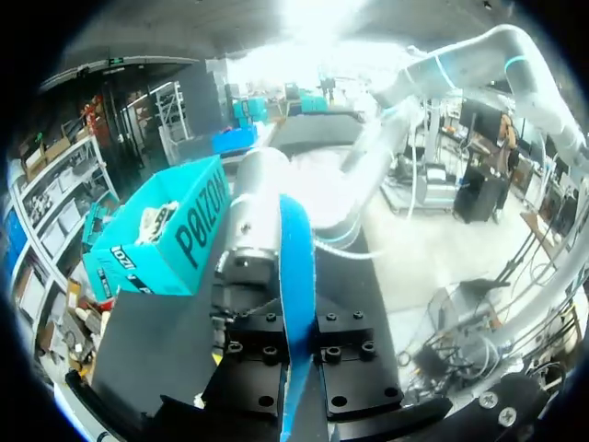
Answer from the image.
what depth is the spot at pixel column 259, row 131 at
Report lengths in cm. Number only.
Answer:
146
what depth is the blue insole at pixel column 296, row 276 at
Report lengths in cm. Number only.
Answer:
8
what depth is the spot at pixel column 216, row 117 at
Report lengths in cm. Number only.
Answer:
136
what depth is the spot at pixel column 317, row 149 at
Report lengths in cm. Number only.
Answer:
114
what depth is the spot at pixel column 183, row 241 at
Report lengths in cm. Number only.
Answer:
34
